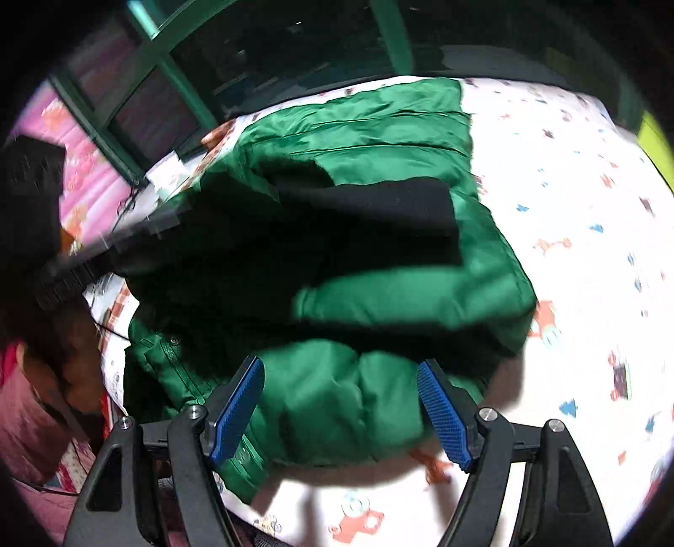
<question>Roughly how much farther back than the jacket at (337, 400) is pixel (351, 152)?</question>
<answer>136 mm</answer>
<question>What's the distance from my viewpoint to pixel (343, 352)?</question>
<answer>139 mm</answer>
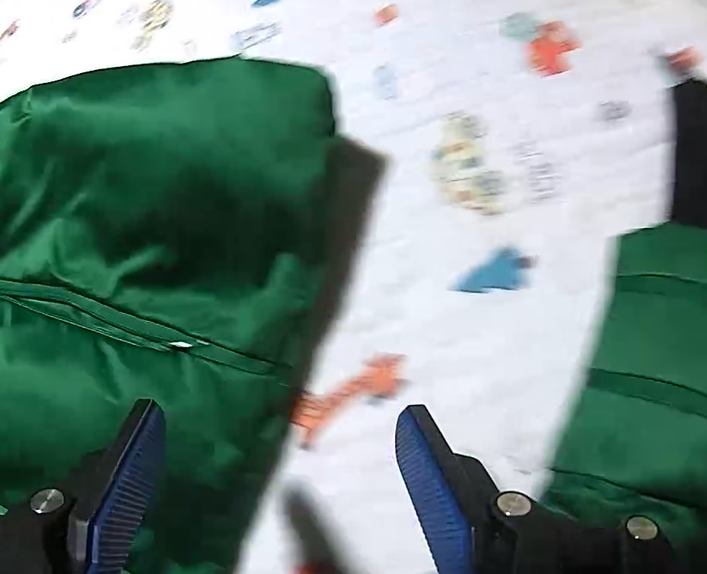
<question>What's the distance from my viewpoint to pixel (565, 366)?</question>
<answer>155 mm</answer>
